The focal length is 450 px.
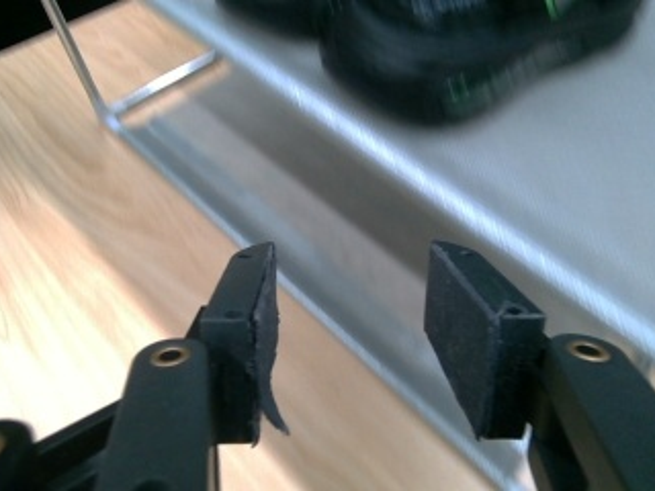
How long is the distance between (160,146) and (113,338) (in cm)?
18.8

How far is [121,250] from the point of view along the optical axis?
352 millimetres

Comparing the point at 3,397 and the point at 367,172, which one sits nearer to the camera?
the point at 3,397

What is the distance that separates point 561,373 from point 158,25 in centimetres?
57.6

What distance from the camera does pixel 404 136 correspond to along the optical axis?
0.547 ft

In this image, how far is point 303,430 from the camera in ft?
0.942

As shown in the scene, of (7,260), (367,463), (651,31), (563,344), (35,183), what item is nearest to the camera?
(563,344)

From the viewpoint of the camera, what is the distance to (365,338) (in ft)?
1.050

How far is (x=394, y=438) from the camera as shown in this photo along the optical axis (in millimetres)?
287

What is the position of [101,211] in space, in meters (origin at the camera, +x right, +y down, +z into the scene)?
(-0.192, -0.029, 0.371)

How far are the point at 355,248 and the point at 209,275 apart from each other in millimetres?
117

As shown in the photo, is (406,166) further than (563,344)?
Yes

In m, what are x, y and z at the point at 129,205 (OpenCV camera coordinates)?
(-0.169, -0.034, 0.376)

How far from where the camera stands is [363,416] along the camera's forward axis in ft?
0.962

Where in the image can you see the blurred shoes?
(457, 52)

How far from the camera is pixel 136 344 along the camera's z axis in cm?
31.2

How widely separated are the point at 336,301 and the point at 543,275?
21.0 cm

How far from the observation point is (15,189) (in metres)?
0.381
